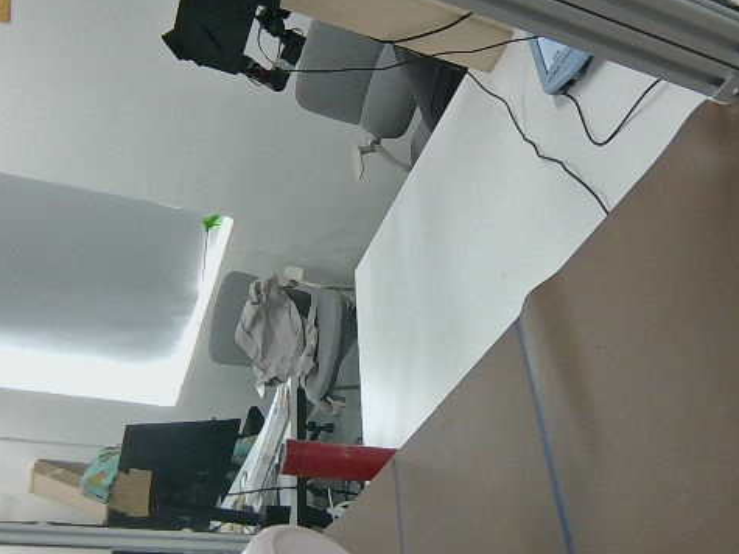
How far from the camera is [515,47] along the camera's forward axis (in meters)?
1.212

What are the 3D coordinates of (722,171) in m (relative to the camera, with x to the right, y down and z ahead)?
(0.294, -0.087, 0.578)

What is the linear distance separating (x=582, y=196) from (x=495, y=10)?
19.75 inches

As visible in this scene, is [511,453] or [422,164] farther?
[422,164]

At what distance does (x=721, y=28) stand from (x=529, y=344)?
1.341 feet

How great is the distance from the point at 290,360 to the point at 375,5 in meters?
2.318

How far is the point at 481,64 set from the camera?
1.275 metres

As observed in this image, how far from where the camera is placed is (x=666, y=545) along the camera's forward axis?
0.577 m

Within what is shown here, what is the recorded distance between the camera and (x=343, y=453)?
134.2 cm

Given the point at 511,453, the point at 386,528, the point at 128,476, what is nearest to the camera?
the point at 511,453

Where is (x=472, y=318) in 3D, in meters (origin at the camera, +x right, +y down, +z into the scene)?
(0.172, 0.069, 1.199)

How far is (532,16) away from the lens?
0.501 metres

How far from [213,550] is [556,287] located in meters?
0.887

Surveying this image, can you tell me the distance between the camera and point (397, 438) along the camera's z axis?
4.633 ft

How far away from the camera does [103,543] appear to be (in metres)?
1.295

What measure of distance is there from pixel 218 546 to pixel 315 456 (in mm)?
242

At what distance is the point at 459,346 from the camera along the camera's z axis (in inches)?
48.23

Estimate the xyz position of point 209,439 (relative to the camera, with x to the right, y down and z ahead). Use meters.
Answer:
(-0.463, 0.472, 2.150)

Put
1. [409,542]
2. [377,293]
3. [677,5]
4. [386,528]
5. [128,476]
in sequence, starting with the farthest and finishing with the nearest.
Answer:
[128,476]
[377,293]
[386,528]
[409,542]
[677,5]

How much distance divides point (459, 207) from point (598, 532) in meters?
0.756

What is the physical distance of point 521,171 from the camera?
3.683ft

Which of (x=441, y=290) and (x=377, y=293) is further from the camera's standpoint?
(x=377, y=293)

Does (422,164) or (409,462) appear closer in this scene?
(409,462)
